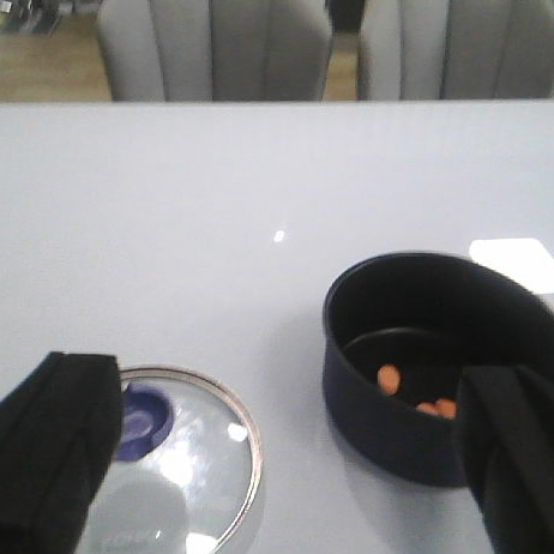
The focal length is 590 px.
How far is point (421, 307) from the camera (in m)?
0.492
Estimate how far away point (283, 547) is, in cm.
36.8
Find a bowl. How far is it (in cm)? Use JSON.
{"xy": [427, 314], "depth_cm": 49.5}
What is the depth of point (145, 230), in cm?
62.0
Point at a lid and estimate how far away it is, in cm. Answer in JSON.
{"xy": [179, 486], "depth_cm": 39.7}
